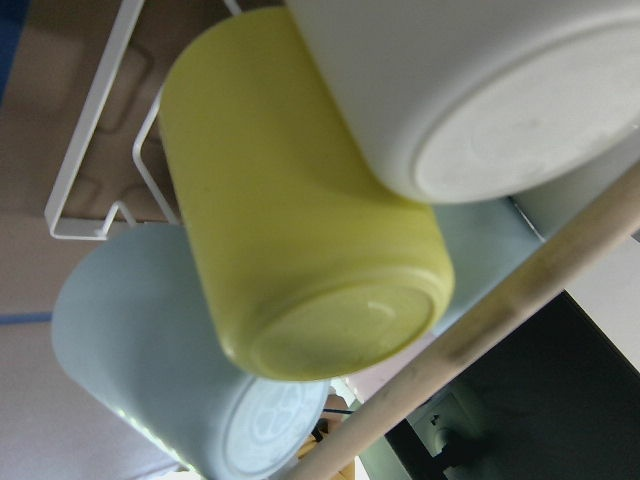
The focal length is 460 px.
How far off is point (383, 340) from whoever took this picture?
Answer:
It's about 4.6 in away.
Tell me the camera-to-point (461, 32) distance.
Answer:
About 2.7 in from the camera.
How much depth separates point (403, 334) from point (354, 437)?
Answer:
Around 2.3 in deeper.
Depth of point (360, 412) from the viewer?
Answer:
That's 6.9 in.
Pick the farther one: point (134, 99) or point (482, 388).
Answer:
point (482, 388)
